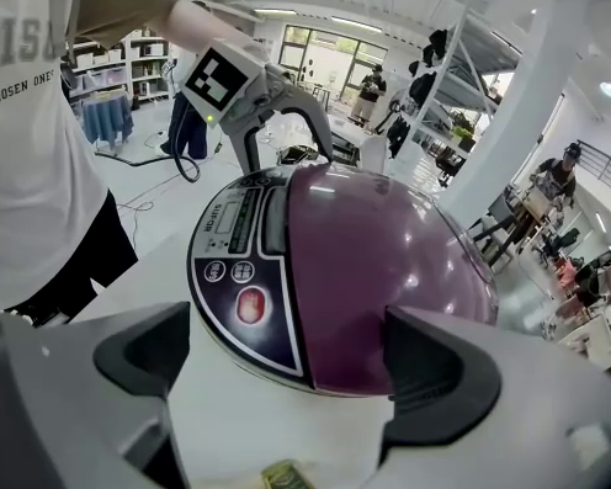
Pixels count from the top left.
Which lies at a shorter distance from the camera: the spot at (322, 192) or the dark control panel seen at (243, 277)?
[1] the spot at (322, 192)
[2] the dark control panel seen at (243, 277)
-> 2
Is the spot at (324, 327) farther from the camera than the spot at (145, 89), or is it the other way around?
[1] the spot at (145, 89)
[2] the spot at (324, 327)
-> 1
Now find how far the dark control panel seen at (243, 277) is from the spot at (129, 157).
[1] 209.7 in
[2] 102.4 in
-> 2
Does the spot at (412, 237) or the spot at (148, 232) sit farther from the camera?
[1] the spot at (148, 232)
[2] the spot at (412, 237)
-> 1
